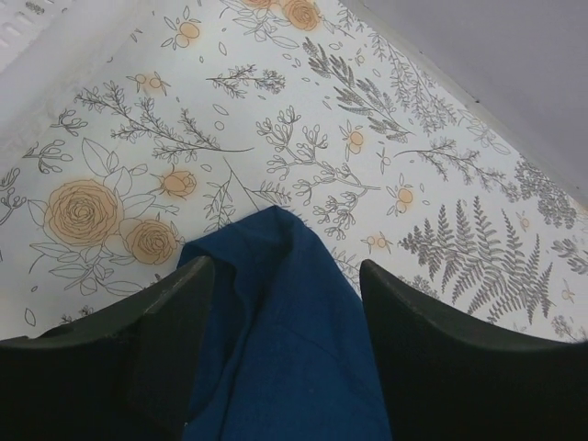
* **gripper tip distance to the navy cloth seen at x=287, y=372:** 101 mm
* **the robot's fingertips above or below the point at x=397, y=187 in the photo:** below
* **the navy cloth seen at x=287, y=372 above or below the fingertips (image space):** below
